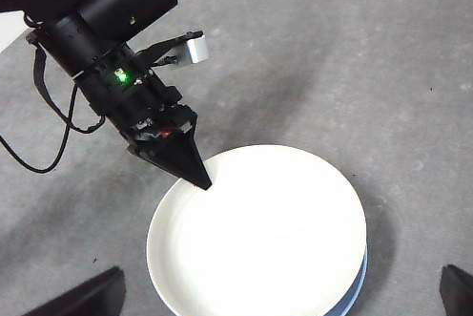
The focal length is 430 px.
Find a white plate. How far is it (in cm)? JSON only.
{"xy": [254, 256], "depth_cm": 41.6}
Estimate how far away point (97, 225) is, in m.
0.521
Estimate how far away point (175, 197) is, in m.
0.435
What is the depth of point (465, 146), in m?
0.488
